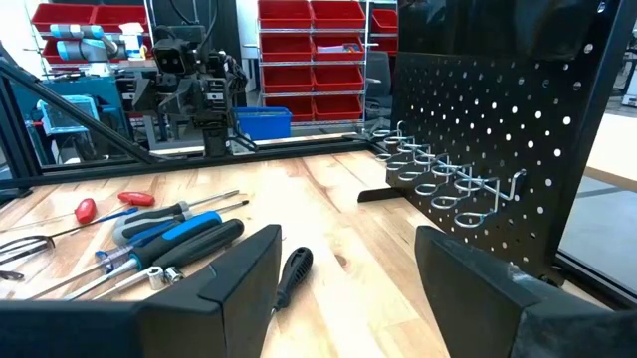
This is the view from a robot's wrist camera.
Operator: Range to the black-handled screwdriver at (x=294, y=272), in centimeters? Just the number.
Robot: 33.9
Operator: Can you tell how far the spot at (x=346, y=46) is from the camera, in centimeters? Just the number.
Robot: 359.0
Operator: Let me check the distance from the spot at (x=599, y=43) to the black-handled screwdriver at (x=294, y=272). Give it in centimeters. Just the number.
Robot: 31.3
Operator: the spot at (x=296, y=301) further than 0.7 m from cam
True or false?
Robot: false
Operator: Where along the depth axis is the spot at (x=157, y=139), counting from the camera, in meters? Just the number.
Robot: 2.688
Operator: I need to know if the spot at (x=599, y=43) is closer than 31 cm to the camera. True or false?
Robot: true
